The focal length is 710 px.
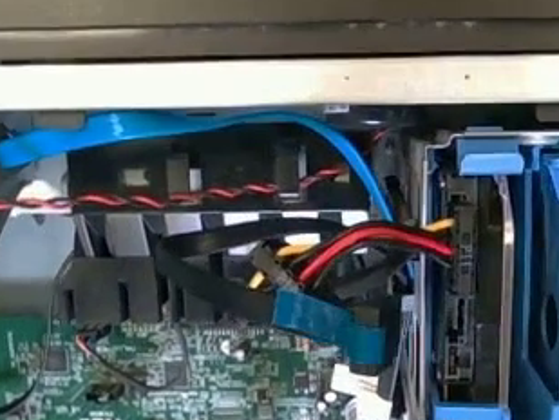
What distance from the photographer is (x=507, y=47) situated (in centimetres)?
16.5

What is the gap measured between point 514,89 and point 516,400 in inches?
4.29

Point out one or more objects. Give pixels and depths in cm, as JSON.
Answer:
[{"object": "disk", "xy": [480, 288], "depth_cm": 19.0}]

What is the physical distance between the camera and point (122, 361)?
1.145 feet

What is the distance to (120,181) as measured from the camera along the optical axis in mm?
251

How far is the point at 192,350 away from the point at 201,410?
0.101 ft

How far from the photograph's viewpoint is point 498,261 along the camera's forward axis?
0.189m

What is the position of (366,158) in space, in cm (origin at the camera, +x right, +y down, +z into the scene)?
(2.9, -1.7, 23.4)

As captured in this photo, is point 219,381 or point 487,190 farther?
point 219,381

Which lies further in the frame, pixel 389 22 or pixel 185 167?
pixel 185 167

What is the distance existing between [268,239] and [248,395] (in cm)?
13.2

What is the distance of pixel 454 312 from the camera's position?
0.628ft

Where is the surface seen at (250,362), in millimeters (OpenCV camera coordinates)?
(-13, 74, 342)

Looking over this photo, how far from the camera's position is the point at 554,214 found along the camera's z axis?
0.705 feet

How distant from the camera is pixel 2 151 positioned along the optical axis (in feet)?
0.680

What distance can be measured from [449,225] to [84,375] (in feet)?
0.765

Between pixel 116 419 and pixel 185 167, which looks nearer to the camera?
pixel 185 167

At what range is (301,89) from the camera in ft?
0.563
